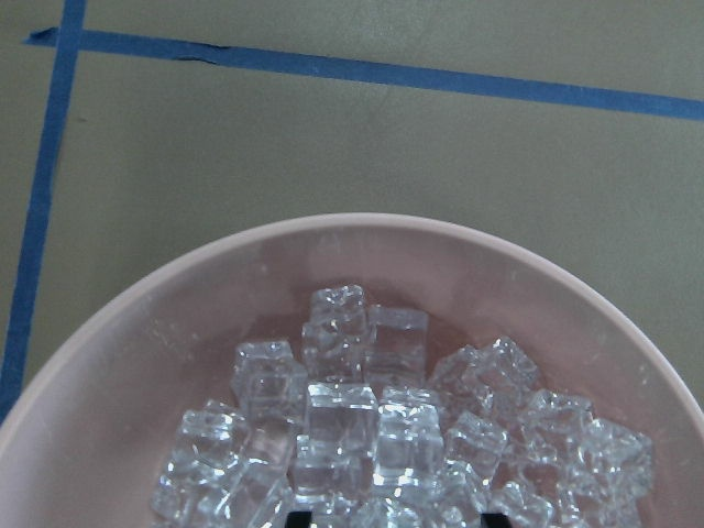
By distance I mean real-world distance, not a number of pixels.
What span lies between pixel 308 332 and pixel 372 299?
0.026 metres

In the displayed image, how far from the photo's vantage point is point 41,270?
0.223 metres

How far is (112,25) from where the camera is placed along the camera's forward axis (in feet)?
0.773

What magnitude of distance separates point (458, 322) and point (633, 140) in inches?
5.53

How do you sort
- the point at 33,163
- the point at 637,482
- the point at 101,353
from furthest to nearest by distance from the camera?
the point at 33,163 > the point at 637,482 > the point at 101,353

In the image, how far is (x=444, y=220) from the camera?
0.773 feet

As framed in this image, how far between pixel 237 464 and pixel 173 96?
0.535 feet

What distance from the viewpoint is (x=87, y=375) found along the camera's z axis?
0.135 meters

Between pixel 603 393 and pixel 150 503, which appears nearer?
pixel 603 393

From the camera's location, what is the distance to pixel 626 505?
161 millimetres

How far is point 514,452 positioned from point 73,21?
264 mm

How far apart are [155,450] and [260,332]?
56mm

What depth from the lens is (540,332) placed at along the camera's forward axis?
16.2 cm

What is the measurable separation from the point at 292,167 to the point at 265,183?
1.4cm

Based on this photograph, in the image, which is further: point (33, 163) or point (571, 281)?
point (33, 163)

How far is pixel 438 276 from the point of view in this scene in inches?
6.24

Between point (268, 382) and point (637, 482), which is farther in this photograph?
point (268, 382)

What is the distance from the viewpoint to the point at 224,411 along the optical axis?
0.186 m

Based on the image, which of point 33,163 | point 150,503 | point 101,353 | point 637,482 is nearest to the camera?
point 101,353

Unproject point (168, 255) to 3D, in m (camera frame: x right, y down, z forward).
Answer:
(-0.082, -0.003, 0.227)

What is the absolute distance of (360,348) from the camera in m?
0.188

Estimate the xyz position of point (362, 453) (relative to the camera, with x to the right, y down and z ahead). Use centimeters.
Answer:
(0.3, 6.6, 17.6)

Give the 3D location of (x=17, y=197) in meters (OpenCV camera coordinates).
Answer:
(-0.150, -0.029, 0.226)
